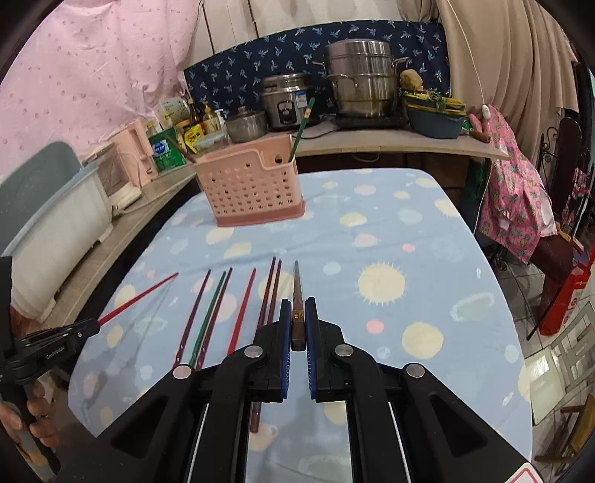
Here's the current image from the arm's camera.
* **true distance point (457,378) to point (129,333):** 459 mm
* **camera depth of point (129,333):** 288 mm
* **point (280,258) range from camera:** 355 mm
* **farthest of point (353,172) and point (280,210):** point (353,172)
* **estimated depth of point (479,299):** 223 mm
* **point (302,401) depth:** 192 mm
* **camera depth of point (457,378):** 165 mm
